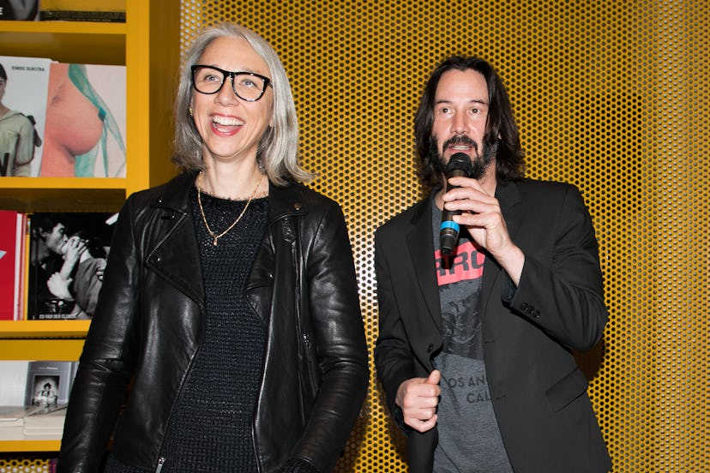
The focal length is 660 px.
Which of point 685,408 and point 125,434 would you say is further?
point 685,408

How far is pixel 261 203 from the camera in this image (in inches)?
69.7

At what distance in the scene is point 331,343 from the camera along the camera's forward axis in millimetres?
1626

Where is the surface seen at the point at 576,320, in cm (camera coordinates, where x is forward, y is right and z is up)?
(172, 58, -22)

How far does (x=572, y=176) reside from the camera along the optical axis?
2.82 m

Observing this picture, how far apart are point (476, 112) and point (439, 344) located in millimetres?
747

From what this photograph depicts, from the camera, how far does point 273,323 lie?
1590 mm

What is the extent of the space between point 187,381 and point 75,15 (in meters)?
1.49

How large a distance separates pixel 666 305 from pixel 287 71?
6.28ft

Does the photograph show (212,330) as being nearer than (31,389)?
Yes

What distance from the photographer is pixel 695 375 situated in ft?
9.26

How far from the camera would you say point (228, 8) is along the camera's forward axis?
2.84m

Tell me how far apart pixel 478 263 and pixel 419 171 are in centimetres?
55

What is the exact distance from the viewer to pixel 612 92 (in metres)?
2.85

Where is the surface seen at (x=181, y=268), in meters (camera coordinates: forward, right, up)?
(1.62, -0.43, -0.08)

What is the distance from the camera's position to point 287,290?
1.64m

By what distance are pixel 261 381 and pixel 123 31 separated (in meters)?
1.39

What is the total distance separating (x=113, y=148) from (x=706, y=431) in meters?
2.69

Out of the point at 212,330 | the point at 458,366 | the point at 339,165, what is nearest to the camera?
the point at 212,330

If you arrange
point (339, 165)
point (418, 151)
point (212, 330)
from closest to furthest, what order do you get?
1. point (212, 330)
2. point (418, 151)
3. point (339, 165)

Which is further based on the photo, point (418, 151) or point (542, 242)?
point (418, 151)

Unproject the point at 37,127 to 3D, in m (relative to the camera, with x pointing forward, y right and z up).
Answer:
(2.38, -1.15, 0.40)

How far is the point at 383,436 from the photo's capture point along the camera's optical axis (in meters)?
2.78
